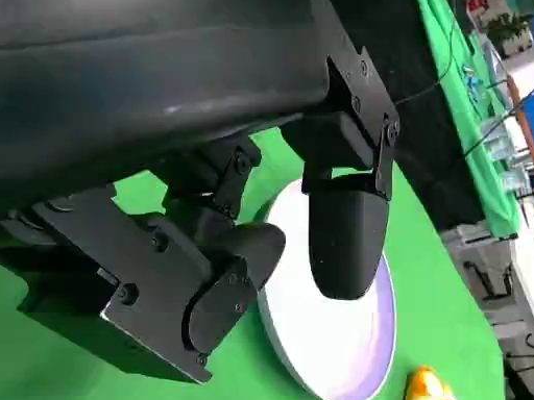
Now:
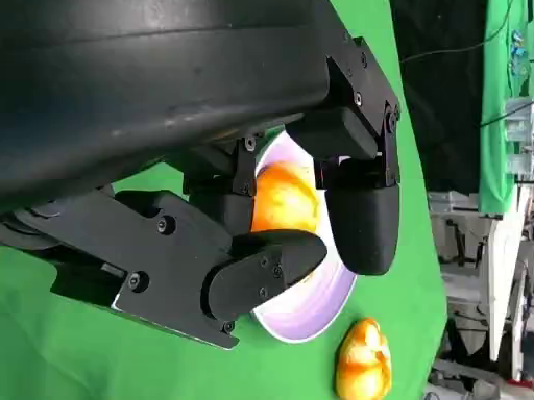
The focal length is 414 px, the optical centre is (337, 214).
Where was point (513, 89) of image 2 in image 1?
[481, 113]
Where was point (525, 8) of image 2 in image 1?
[464, 44]
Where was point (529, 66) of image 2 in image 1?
[487, 92]
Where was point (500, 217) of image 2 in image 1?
[514, 235]
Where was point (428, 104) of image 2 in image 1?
[408, 151]
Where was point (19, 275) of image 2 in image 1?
[43, 388]
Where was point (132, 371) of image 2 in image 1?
out of view
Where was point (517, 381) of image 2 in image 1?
out of view
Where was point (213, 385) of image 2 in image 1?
out of view
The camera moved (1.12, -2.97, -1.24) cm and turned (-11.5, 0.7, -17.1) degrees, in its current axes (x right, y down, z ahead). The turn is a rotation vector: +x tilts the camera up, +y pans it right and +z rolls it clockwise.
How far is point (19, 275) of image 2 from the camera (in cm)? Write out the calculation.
Match in image 1: (43, 388)
Lens distortion: too large to triangulate
Estimated depth ~ 19.2 cm
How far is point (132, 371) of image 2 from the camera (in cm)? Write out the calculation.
Match in image 1: out of view, so can't triangulate
Estimated depth ~ 24.7 cm
